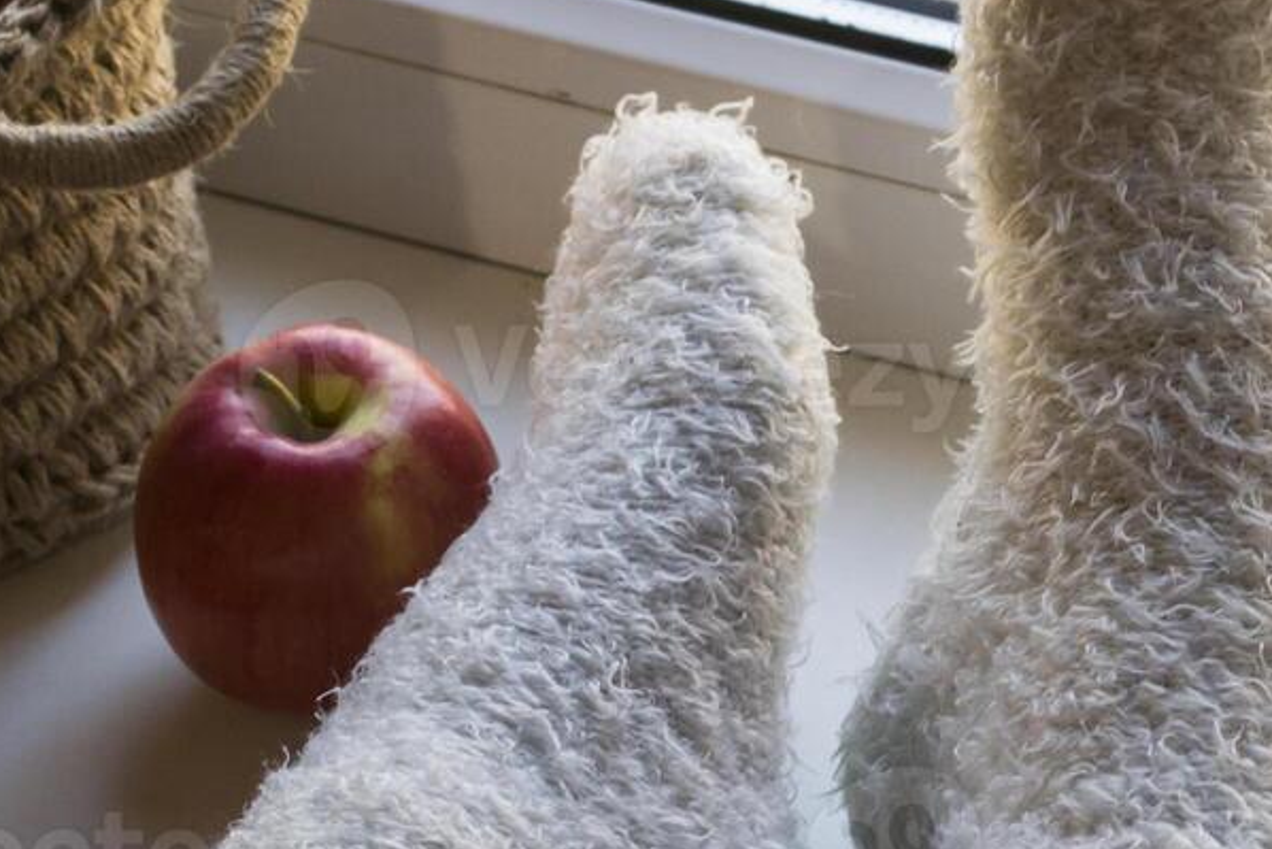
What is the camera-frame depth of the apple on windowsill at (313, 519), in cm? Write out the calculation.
Edges: (415, 351), (172, 651)
Real size parallel to the image plane ~ 9.5 cm
Size in pixels = sqrt((415 - 172)**2 + (651 - 351)**2) = 386 px
Focal length ~ 2840 px
Depth = focal length * real size / size in pixels = 2840 * 9.5 / 386 = 69.9 cm
